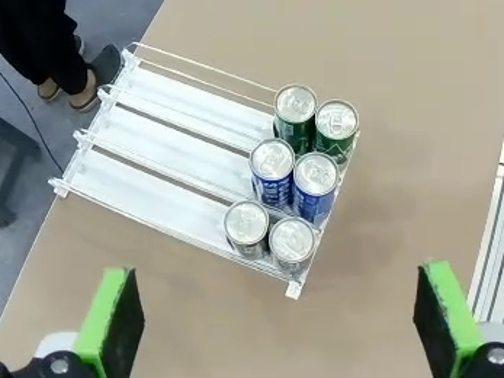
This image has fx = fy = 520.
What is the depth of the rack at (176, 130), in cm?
77.8
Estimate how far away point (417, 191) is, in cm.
71.9
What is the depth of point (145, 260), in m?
0.679
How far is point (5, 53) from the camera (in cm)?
151.4
